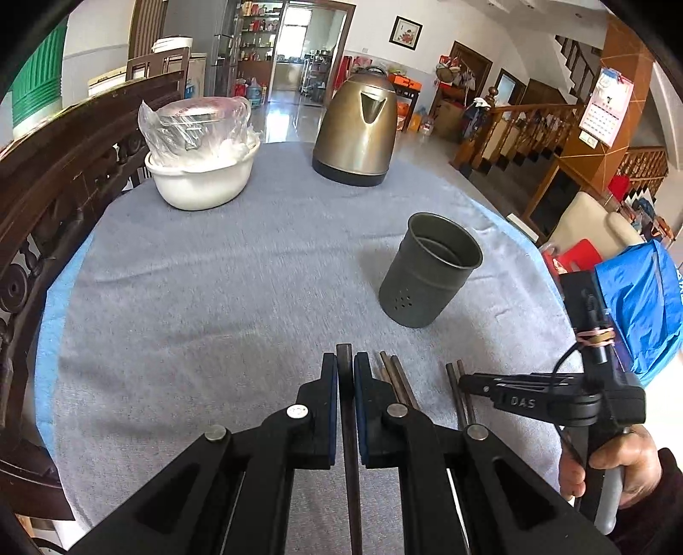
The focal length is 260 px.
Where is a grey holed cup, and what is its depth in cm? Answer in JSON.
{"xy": [429, 278], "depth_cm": 22.0}
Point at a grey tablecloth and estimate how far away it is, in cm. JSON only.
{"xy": [213, 308], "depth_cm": 23.8}
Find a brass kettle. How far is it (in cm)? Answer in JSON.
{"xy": [356, 132], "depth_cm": 38.6}
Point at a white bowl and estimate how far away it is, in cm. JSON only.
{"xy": [200, 179], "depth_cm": 27.9}
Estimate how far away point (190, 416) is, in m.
0.168
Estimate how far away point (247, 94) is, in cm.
273.2
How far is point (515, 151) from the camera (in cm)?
239.6
